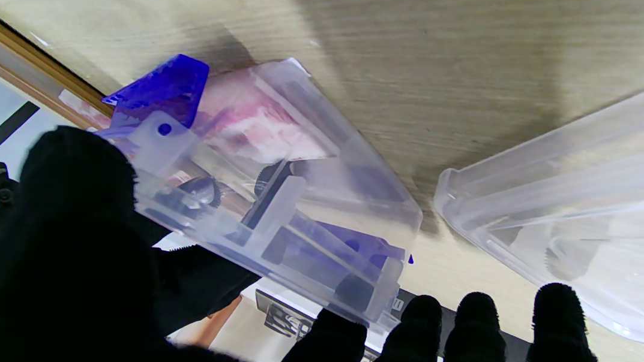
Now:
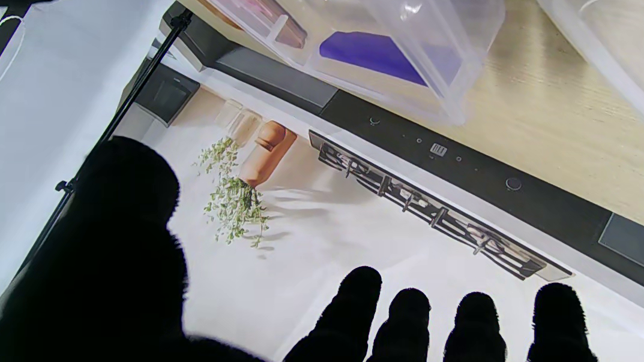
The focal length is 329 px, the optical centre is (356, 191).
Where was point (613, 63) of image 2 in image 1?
[522, 262]
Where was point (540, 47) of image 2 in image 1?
[455, 240]
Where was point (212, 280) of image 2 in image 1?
out of view
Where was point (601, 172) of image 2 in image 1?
hidden
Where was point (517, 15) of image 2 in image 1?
[426, 217]
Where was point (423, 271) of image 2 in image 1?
out of view
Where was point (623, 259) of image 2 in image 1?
out of view
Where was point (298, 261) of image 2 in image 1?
out of view
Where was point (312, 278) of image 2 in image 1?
out of view
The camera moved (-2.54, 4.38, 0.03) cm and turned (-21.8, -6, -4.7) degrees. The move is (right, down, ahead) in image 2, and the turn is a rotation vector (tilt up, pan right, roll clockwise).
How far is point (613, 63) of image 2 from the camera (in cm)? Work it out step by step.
Match in image 1: (522, 262)
Lens distortion: small
Without the rotation = (522, 262) rotated by (21.8, 6, 4.7) degrees = (563, 151)
Parallax in y = 151 - 63 = 88 px
Pixels from centre = 151 - 191 = -40 px
Depth = (focal length · move down - pixels from centre · move ahead) / parallax = (329 · 4.38 - (-40) · 0.03) / 88 = (1441.02 - (-1.2)) / 88 = 1442.22 / 88 = 16.4 cm
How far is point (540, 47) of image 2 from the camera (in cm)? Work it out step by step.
Match in image 1: (455, 240)
Lens distortion: small
Without the rotation = (455, 240) rotated by (21.8, 6, 4.7) degrees = (496, 123)
Parallax in y = 123 - 47 = 76 px
Pixels from centre = 123 - 191 = -68 px
Depth = (focal length · move down - pixels from centre · move ahead) / parallax = (329 · 4.38 - (-68) · 0.03) / 76 = (1441.02 - (-2.04)) / 76 = 1443.06 / 76 = 19.0 cm
